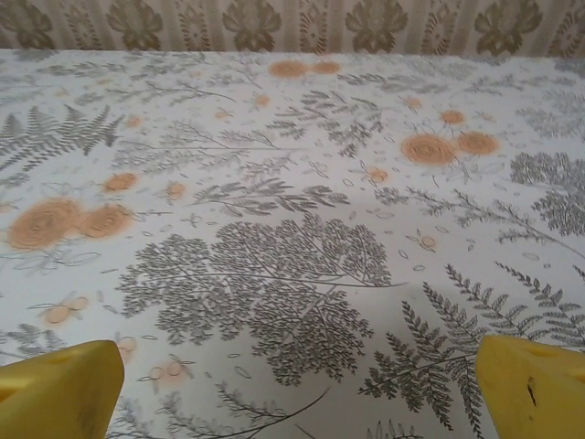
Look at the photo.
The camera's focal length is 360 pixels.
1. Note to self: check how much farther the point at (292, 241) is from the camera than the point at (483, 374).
The front-to-back separation from the point at (483, 374) back to the point at (292, 241) is 130 mm.
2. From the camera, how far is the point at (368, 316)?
The point at (368, 316) sits 187 mm from the camera.
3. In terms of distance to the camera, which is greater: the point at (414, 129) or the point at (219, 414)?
Given the point at (414, 129) and the point at (219, 414), the farther one from the lens is the point at (414, 129).
